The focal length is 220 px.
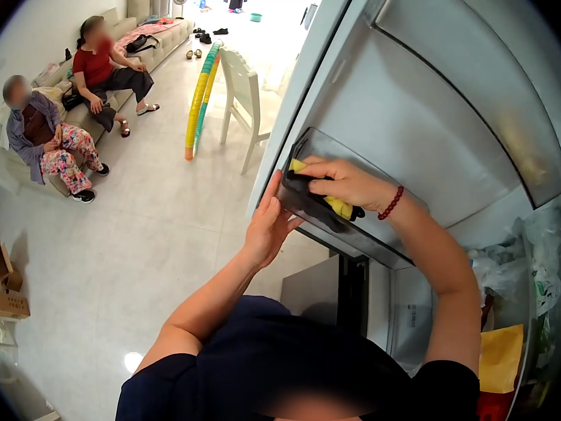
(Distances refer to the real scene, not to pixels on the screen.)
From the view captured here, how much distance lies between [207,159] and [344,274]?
5.346 ft

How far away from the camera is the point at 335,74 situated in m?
0.230

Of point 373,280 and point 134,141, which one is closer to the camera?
point 373,280

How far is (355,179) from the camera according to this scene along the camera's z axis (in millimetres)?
279

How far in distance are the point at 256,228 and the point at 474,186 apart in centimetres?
40.8

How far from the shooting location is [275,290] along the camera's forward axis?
53.86 inches

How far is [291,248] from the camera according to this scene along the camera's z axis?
150.3 centimetres

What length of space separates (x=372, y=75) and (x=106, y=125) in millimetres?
2015

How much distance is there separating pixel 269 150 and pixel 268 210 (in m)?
0.104

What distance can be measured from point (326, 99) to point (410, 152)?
16.7 cm

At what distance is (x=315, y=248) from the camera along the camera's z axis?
150.0 centimetres

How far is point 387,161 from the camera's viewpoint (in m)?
0.349

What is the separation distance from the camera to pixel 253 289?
1297mm

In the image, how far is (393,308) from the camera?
56.8cm

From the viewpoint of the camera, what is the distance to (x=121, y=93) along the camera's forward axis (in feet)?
4.949

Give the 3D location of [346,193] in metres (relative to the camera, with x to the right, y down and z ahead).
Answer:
(0.090, -0.023, 0.285)

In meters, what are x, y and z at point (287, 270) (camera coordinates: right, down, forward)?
(0.048, 0.433, 1.533)

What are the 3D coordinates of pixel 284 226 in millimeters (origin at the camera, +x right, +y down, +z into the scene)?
(6, 28, 383)

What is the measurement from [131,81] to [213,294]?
6.888ft
